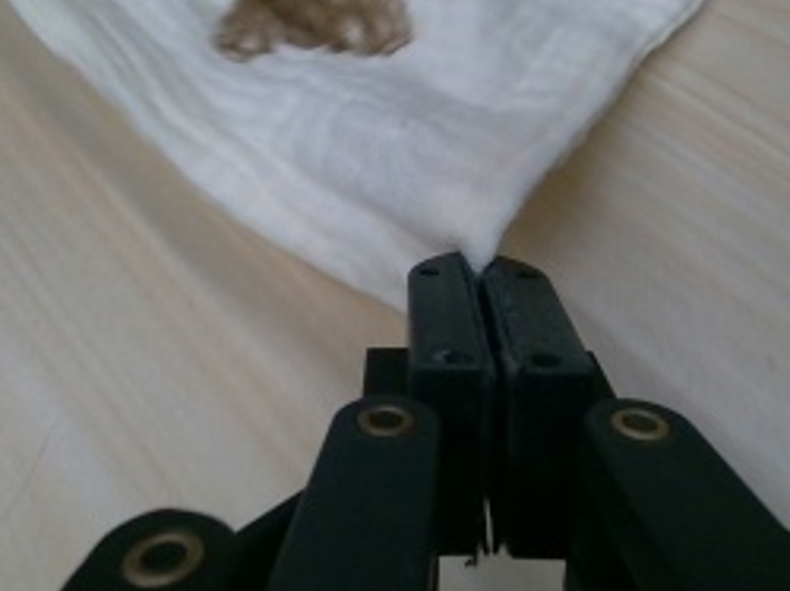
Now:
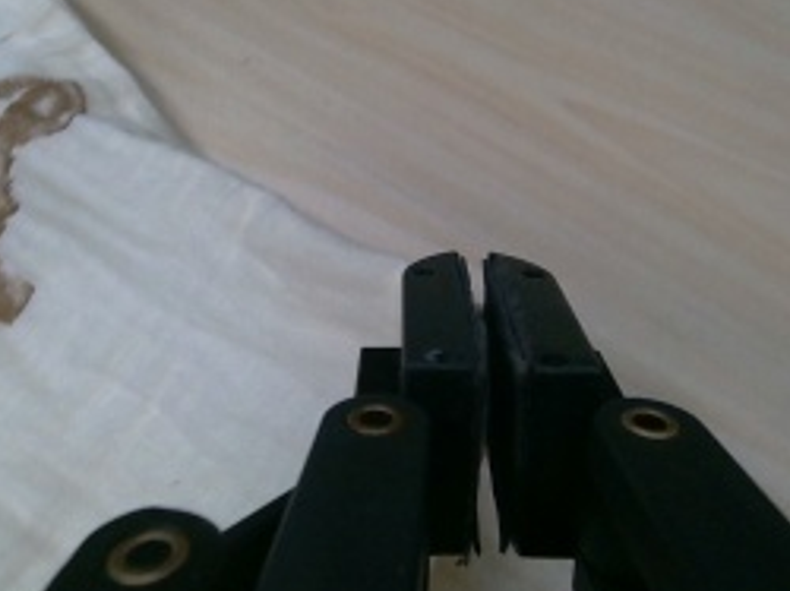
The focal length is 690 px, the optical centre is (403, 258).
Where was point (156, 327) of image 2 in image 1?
out of view
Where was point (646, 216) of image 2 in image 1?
out of view
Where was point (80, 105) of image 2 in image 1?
out of view
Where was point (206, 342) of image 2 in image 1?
out of view
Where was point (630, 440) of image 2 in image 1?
on the gripper
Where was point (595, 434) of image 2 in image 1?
on the gripper
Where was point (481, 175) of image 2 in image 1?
out of view
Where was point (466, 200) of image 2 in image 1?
out of view
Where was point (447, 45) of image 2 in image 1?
out of view
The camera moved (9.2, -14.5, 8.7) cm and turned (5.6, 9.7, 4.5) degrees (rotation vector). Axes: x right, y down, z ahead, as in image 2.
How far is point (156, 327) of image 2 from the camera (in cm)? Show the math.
Match in image 1: out of view, so can't triangulate
Depth ≈ 14.2 cm
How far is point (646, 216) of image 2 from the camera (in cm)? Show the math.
Match in image 1: out of view, so can't triangulate
Depth ≈ 16.3 cm
